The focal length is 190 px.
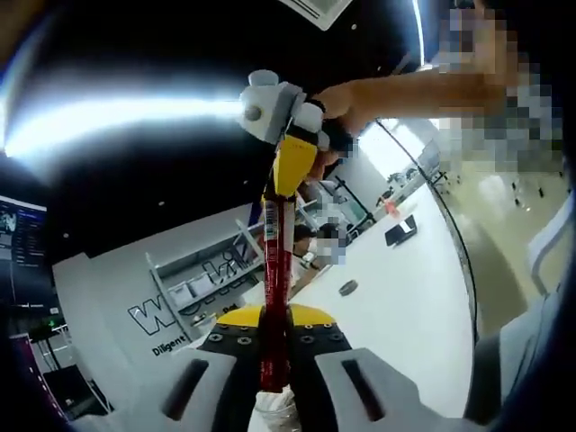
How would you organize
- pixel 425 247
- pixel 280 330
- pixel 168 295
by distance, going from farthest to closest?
pixel 168 295 > pixel 425 247 > pixel 280 330

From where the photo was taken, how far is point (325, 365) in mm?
52

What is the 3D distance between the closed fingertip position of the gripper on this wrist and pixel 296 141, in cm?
11.0

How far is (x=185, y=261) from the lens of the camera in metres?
2.357

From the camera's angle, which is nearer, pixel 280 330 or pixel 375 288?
pixel 280 330

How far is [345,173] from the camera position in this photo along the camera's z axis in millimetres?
5623

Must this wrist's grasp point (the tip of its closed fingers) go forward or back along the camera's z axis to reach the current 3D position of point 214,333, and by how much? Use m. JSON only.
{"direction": "back", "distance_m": 0.051}

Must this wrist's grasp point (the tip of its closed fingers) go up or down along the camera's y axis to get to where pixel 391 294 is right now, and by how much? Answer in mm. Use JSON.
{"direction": "down", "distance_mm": 152}

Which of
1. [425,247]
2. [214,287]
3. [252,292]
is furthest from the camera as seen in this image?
[252,292]

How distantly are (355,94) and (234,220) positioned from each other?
369.5 cm

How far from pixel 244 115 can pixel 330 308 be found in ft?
2.237

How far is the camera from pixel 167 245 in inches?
105.41

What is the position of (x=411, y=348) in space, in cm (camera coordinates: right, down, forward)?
(20.5, 20.5, 19.0)

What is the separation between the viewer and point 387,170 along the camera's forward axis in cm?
468.8

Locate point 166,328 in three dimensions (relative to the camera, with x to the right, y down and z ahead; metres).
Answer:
(-1.592, 1.529, 1.930)

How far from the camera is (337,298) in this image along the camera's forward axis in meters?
0.707

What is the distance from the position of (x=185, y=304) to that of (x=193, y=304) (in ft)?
2.068

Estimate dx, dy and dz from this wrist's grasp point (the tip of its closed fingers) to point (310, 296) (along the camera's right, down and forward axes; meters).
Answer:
(0.175, 0.422, 0.946)

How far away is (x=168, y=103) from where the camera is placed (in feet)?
4.193

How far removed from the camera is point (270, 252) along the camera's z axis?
12.4 centimetres

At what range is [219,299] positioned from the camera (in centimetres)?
263.2

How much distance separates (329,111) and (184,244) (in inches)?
126.13

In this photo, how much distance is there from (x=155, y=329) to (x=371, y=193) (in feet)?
19.470

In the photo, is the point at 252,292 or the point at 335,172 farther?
the point at 335,172

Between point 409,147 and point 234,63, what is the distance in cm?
469.8

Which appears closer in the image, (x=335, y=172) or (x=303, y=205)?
(x=303, y=205)

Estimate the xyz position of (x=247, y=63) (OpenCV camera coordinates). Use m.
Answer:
(-0.368, -1.656, 1.509)
